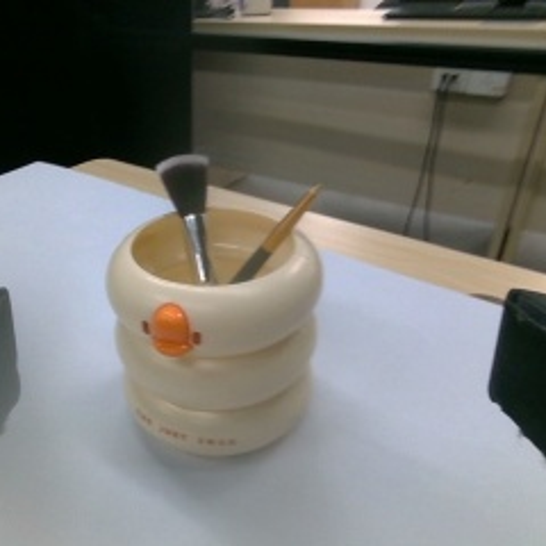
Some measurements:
Prompt: Estimate depth: the makeup brush located at (180,169). Answer in mm. Just the number.
Response: 251

Prompt: Estimate the cup located at (214,342)'s real width, not how big it looks in the image. Answer in mm. Just the number.
Response: 97

Prompt: I'd like the distance from the camera to the cup located at (214,342). Answer in mm. Just the number.
Response: 201

